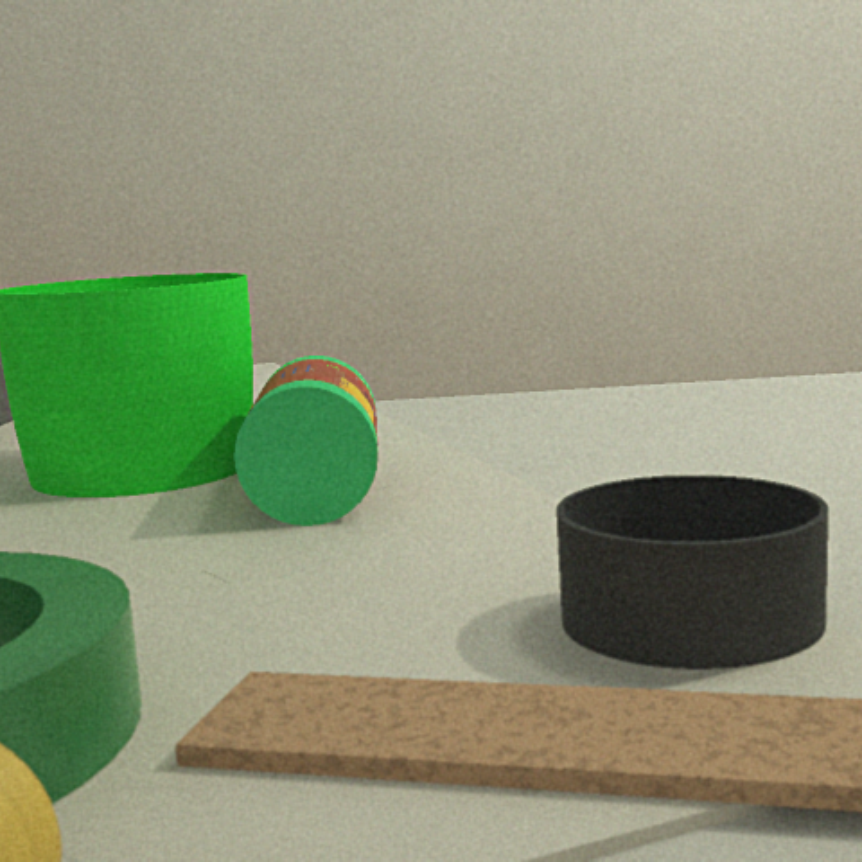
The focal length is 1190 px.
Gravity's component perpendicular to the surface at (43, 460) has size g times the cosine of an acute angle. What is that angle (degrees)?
about 83°
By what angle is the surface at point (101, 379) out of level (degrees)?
about 88°
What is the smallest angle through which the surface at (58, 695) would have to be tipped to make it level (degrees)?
about 90°
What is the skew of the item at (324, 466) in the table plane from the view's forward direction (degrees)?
about 2°
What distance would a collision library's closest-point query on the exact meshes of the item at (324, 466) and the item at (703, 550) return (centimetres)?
about 9.9 centimetres
